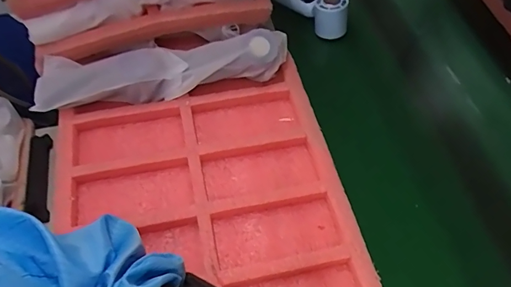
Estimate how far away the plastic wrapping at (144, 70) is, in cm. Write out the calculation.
Edge pixels: (35, 87), (287, 54)
Physical span ≈ 34.6 cm
Span in the image = √((287 - 35)² + (87 - 54)²) = 254 px
Focal length ≈ 410 px
Distance from the camera = focal length × physical span / span in the image = 410 × 34.6 / 254 = 55.9 cm
